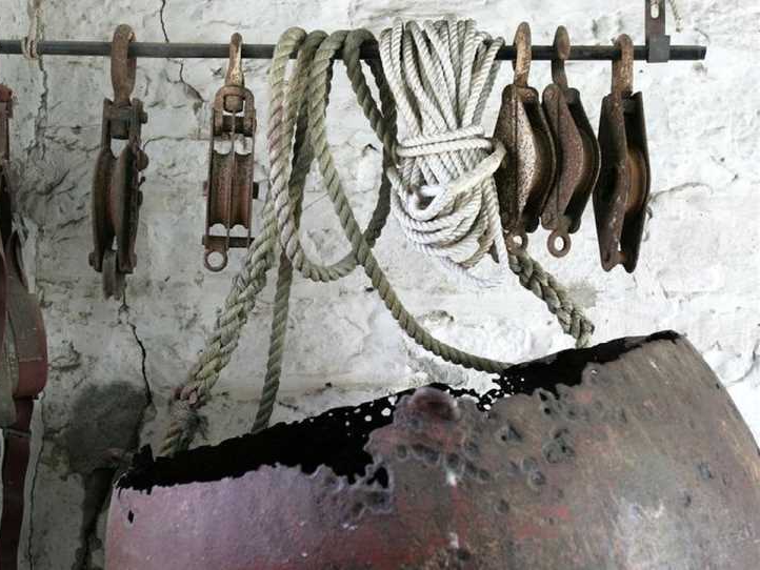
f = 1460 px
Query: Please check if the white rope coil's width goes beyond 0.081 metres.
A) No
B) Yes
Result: B)
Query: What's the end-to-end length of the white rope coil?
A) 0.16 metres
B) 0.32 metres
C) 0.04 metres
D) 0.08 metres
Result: B)
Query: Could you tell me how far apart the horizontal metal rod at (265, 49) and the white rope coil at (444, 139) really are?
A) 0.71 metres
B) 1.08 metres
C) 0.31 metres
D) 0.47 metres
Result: C)
